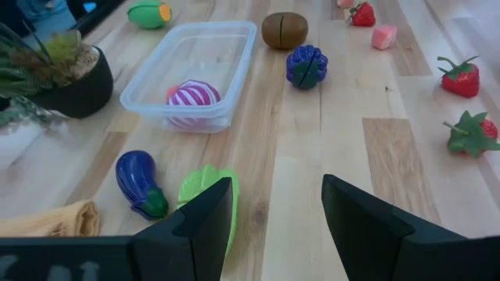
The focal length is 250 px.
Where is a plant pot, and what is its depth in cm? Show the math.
Position in the image: (79, 98)
Edge pixels: (53, 110), (109, 68)
Span in pixels = sqrt((109 - 53)^2 + (110 - 68)^2) = 70 px
Physical span: about 8.4 cm
Distance = focal length * physical span / span in pixels = 250 * 8.4 / 70 = 30.0 cm
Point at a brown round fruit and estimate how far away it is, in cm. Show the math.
Position in the image: (285, 28)
Edge pixels: (262, 31), (307, 31)
Span in pixels = 307 - 262 = 45 px
Physical span: about 6.3 cm
Distance = focal length * physical span / span in pixels = 250 * 6.3 / 45 = 35.0 cm
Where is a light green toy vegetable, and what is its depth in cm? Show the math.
Position in the image: (150, 14)
Edge pixels: (128, 14), (171, 14)
Span in pixels = 171 - 128 = 43 px
Physical span: about 8.0 cm
Distance = focal length * physical span / span in pixels = 250 * 8.0 / 43 = 46.5 cm
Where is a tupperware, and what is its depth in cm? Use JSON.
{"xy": [201, 53], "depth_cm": 40.0}
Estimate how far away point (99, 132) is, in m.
0.311
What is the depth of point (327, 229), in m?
0.202
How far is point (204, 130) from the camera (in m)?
0.282
